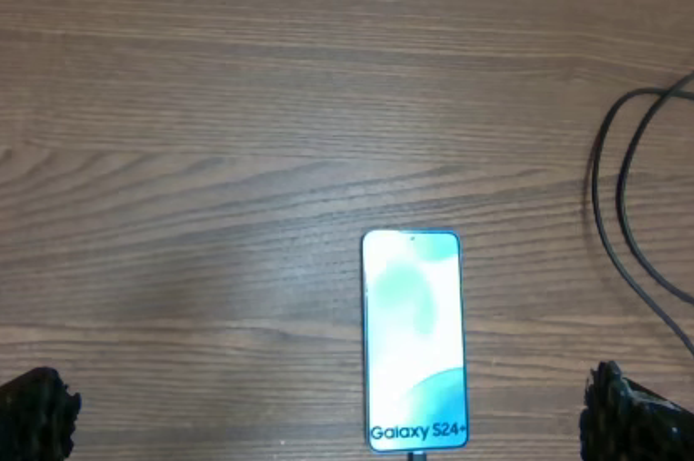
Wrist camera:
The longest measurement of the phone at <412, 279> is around 6.2 in.
